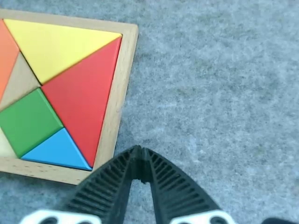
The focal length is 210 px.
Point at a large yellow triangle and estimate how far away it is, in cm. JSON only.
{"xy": [61, 44], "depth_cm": 15.4}
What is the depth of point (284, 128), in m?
0.144
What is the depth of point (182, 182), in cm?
9.2
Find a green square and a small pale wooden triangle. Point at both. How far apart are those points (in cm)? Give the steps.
Green square: pixel (28, 121), depth ≈ 14.0 cm
Small pale wooden triangle: pixel (18, 79), depth ≈ 14.8 cm
Gap in the image plane ≈ 3.1 cm
Depth gap = 14.8 − 14.0 = 0.8 cm
Distance = √(gap in the image plane² + depth gap²) = √(3.1² + 0.8²) = 3.2 cm
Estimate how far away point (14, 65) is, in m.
0.151
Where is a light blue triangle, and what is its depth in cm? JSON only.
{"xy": [58, 149], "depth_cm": 13.6}
